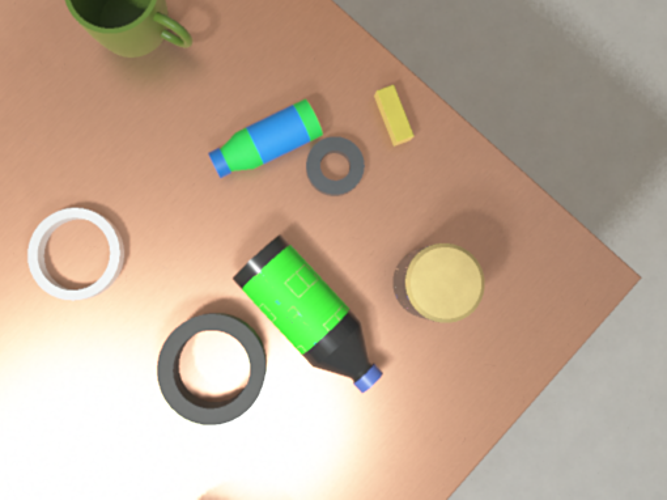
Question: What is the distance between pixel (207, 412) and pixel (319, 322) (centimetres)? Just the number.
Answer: 14.3

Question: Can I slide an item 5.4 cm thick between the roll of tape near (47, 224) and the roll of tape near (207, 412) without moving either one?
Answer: Yes.

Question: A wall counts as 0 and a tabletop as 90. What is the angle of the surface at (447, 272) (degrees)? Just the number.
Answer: 90

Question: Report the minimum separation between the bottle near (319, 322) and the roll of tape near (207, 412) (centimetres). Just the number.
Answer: 2.0

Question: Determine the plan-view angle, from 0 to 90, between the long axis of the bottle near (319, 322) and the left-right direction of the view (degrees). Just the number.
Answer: 47

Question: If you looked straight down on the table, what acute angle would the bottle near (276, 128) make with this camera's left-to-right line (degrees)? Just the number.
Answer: 27

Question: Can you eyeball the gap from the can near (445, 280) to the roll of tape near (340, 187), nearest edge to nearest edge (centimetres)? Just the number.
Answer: 8.9

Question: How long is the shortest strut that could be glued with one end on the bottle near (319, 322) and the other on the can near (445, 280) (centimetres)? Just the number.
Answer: 4.6

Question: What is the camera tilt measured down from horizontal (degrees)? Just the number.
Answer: 86

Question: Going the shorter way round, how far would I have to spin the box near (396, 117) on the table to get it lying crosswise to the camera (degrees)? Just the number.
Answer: 69

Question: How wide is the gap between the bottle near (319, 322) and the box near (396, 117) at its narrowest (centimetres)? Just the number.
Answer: 15.5

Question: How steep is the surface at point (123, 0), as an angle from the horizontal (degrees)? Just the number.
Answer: 1

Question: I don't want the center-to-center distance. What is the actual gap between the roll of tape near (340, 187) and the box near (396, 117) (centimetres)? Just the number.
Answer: 3.8

